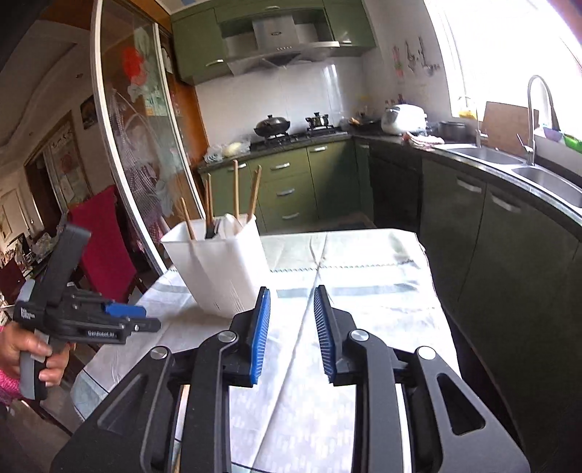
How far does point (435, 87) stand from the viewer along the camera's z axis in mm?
1051

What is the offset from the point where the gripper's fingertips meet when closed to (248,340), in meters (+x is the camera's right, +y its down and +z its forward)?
(-0.016, 0.001, -0.051)

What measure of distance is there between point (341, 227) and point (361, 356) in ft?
6.29

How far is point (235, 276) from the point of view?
0.28 m

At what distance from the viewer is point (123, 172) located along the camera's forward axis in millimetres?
719

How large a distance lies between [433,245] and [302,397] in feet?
3.38

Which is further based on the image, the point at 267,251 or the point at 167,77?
the point at 167,77

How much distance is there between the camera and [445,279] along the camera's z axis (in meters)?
0.89

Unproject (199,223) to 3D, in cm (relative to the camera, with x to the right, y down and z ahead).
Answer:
(-13.8, -2.5, 32.8)

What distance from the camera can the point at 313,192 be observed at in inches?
72.49

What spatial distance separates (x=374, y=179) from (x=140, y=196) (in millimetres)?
1444

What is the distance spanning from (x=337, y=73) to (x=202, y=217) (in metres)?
1.94

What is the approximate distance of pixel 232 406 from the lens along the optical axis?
0.21 metres

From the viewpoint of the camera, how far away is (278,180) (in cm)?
176.8

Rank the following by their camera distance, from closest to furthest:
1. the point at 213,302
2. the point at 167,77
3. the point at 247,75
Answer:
the point at 213,302 < the point at 167,77 < the point at 247,75

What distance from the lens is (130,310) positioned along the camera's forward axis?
0.23 m

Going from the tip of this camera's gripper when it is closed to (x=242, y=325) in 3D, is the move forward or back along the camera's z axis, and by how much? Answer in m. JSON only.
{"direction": "back", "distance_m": 0.040}

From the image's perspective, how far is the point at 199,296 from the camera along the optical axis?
0.34 m

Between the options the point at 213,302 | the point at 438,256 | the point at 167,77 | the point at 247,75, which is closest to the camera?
the point at 213,302

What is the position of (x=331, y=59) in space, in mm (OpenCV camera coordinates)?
(431, -1843, 1714)

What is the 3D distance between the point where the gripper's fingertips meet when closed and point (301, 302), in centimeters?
23.4

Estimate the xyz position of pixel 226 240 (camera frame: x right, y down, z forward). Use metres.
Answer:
(-0.071, 0.000, 0.247)

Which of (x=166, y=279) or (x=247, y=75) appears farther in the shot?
(x=247, y=75)

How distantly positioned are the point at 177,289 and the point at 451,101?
1758mm

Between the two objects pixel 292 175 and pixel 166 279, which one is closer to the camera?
pixel 166 279

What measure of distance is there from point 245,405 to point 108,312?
0.653ft

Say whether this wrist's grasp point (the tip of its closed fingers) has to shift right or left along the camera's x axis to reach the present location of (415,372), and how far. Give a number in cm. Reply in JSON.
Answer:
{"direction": "right", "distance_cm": 4.0}
